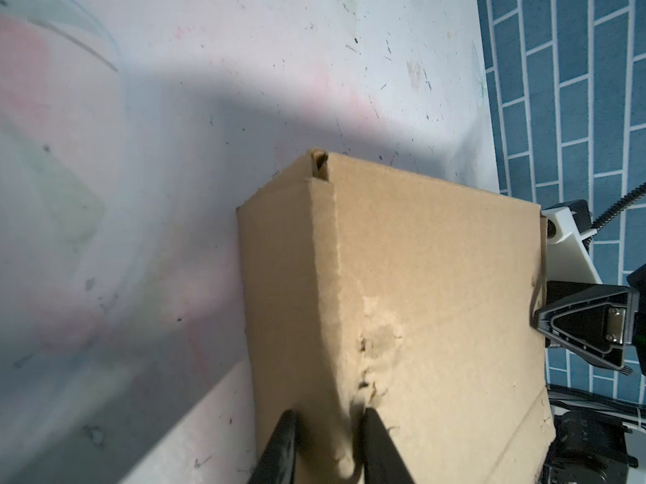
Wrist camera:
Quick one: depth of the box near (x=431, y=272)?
5 inches
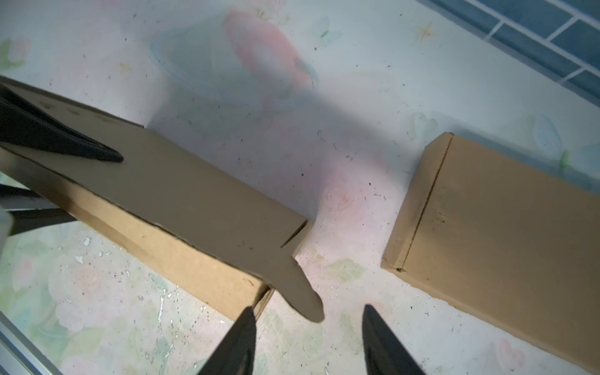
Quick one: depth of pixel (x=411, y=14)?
13 inches
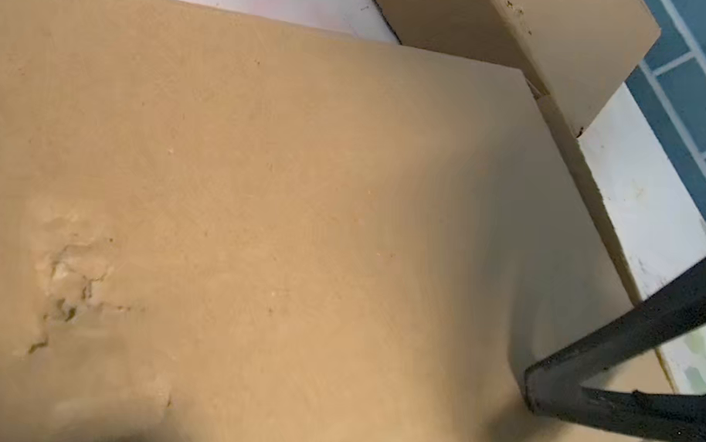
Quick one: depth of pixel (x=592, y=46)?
15 inches
